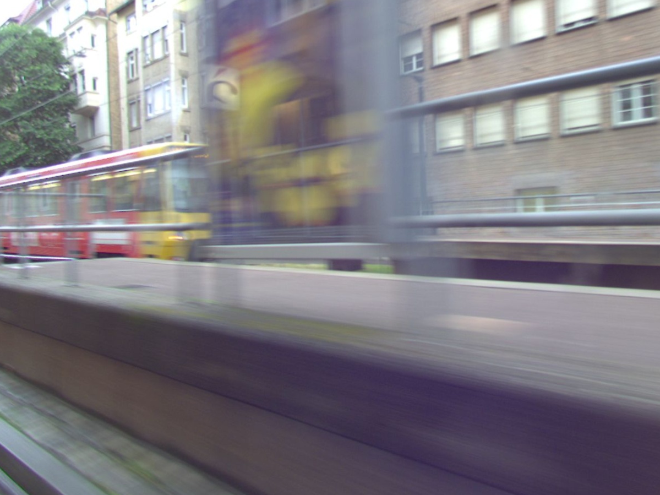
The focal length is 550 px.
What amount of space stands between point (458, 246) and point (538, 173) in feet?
1.29

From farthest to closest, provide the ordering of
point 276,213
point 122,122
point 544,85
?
1. point 122,122
2. point 276,213
3. point 544,85

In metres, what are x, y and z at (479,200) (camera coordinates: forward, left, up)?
(1.81, -0.51, 0.16)

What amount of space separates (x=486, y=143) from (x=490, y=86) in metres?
0.22

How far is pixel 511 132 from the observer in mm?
1755

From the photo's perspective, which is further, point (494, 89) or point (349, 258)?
point (349, 258)

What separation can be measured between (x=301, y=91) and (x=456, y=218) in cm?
97

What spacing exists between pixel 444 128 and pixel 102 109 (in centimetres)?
4597

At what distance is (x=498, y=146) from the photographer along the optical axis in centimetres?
187

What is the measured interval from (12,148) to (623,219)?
44.3 m

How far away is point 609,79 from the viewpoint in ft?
5.23

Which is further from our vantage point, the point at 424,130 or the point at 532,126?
the point at 424,130

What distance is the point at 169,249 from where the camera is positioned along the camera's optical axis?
13.9m

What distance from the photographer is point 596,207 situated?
5.27ft

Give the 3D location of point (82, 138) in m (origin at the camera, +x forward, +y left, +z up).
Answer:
(46.17, 19.97, 8.70)

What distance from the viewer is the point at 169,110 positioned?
34.7 metres

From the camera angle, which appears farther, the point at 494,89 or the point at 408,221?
the point at 408,221

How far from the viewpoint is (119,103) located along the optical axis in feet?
144

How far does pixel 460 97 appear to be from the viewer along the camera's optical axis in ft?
5.96

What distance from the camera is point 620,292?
3.22 m

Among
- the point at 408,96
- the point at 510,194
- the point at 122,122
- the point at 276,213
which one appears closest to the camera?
the point at 510,194

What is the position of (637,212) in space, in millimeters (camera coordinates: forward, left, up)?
(1518, -891, 99)

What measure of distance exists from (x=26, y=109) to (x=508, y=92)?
44.7 meters
